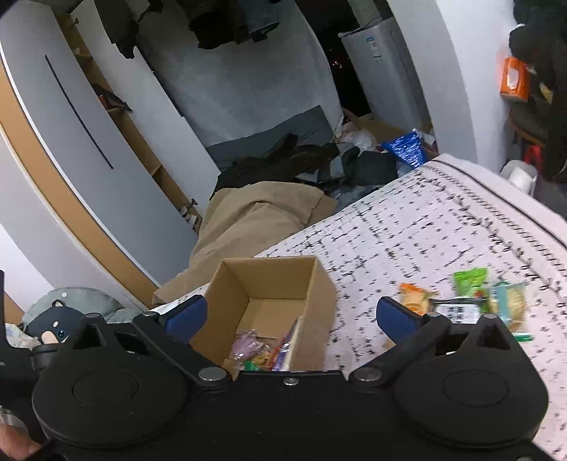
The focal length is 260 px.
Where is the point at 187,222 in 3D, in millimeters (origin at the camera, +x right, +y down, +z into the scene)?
(-645, -66, 1567)

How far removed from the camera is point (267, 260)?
1.130ft

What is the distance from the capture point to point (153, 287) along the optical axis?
0.979m

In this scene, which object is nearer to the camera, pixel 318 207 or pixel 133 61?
pixel 318 207

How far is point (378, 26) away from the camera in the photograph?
0.856 m

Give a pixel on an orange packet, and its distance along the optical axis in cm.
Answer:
(413, 300), 27.2 cm

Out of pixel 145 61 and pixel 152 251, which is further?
pixel 145 61

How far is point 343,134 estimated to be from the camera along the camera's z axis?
1785 mm

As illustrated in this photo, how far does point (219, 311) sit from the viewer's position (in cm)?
35.2

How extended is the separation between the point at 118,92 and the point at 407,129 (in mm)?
1780

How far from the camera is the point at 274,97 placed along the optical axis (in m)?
1.656

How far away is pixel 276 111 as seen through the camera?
67.59 inches

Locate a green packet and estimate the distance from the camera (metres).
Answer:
(471, 280), 0.242 metres

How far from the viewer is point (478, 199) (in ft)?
1.105

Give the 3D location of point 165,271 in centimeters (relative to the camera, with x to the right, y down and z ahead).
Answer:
(-56.0, 17.3, 108.3)

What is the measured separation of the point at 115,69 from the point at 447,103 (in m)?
1.841

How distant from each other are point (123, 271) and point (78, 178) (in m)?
0.415

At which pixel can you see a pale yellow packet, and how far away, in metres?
(510,305), 0.199 metres

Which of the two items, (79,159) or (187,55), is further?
(187,55)

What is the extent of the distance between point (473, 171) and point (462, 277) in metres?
0.234
